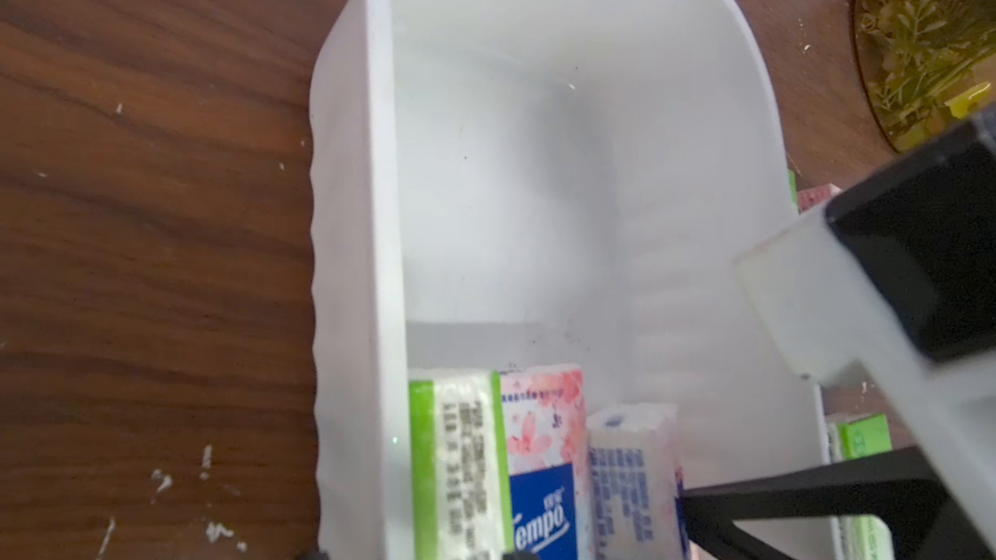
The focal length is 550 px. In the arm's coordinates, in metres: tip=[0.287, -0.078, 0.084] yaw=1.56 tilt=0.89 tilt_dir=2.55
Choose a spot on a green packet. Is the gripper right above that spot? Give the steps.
Green packet: at (454, 398)
Where the gripper would land: (418, 553)
Gap right in the picture ≈ 0.014 m
Gap up in the picture ≈ 0.025 m
Picture right, in the arm's axes = (cos(yaw), sin(yaw)) = (cos(1.56), sin(1.56)) = (0.011, 1.000)
Picture up, in the arm's axes = (-sin(yaw), cos(yaw)) = (-1.000, 0.011)
Move = gap right × picture right + gap up × picture up = 0.014 × (0.011, 1.000) + 0.025 × (-1.000, 0.011) = (-0.025, 0.014) m
New position = tip + move = (0.287, -0.078) + (-0.025, 0.014) = (0.262, -0.064) m
Distance to move = √((-0.025)² + 0.014²) = 0.029 m
Lined up (within 0.02 m)? 0.029 ≥ 0.02, so no
